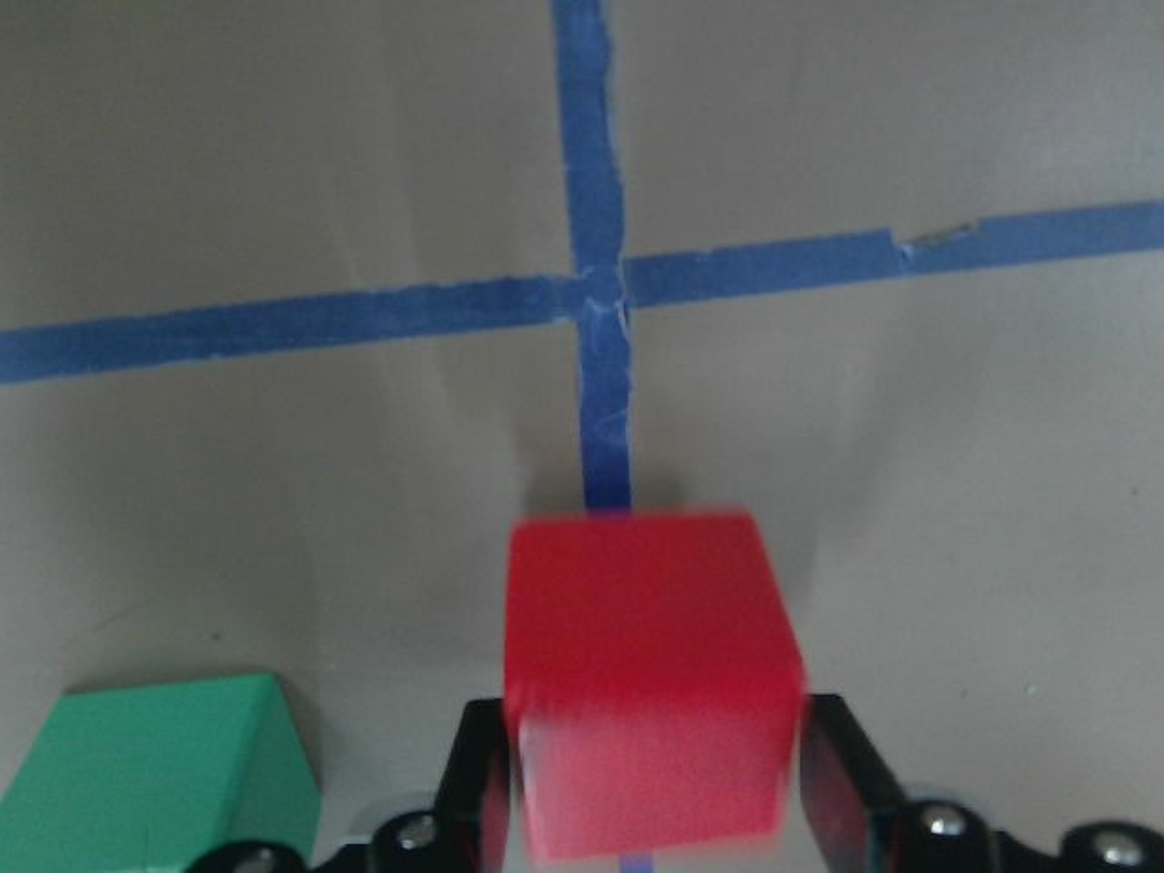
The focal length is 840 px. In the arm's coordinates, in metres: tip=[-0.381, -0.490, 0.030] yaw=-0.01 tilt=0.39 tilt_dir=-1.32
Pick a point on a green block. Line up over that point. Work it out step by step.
Green block: at (135, 781)
Where the gripper would land: (652, 742)
Offset right in the picture: about -0.101 m
Offset up in the picture: about -0.010 m
Picture right, in the arm's axes = (cos(yaw), sin(yaw)) = (cos(-0.01), sin(-0.01)) = (1.000, -0.010)
Picture up, in the arm's axes = (-sin(yaw), cos(yaw)) = (0.010, 1.000)
Move = offset right * picture right + offset up * picture up = -0.101 * (1.000, -0.010) + (-0.010) * (0.010, 1.000) = (-0.101, -0.009) m
New position = tip + move = (-0.381, -0.490) + (-0.101, -0.009) = (-0.482, -0.499) m
Length of the move = sqrt((-0.101)^2 + (-0.009)^2) = 0.101 m
Lined up already (within 0.02 m)? 0.101 >= 0.02, so no
